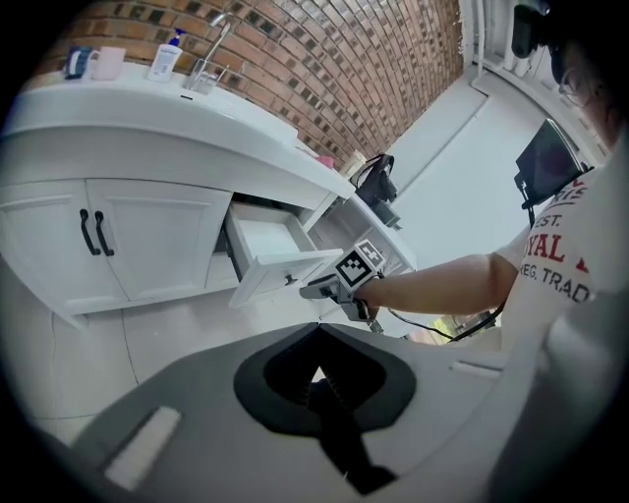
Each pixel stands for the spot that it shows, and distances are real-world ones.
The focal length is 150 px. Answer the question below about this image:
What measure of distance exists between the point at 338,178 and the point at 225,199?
0.322 metres

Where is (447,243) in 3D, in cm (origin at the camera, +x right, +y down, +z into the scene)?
(113.5, -6.2, 104.7)

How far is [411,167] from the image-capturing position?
1185 mm

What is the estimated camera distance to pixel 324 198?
0.518 m

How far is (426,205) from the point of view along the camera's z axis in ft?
3.741

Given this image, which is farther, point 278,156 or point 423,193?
point 423,193

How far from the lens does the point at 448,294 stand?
188 mm

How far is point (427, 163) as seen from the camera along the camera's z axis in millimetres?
1097

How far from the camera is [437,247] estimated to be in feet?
3.594

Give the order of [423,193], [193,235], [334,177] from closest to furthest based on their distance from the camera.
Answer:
[193,235]
[334,177]
[423,193]

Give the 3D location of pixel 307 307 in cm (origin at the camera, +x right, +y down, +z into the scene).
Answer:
(-7.9, 44.4, 110.8)

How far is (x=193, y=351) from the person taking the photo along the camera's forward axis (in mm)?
468

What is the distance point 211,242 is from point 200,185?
19.0cm

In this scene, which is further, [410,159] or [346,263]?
[410,159]

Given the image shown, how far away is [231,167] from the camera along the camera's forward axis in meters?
0.259

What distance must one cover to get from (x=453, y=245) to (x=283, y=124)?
1.544 m

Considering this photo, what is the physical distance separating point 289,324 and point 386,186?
45.66 inches

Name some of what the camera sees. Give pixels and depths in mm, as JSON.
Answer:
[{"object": "open drawer", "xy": [267, 247], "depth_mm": 465}]
